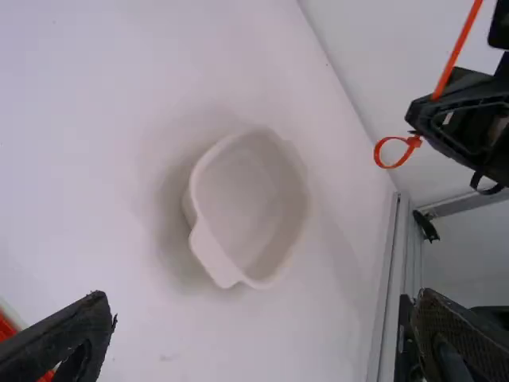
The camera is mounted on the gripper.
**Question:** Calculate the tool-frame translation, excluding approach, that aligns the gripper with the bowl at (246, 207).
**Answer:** Shift 0.7 inches left and 4.1 inches down.

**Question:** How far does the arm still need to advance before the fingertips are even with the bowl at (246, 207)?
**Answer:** 10.0 inches forward.

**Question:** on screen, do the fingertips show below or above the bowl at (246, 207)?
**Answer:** In the 2D image, the fingertips are below the bowl at (246, 207).

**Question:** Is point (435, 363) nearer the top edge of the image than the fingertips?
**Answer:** No.

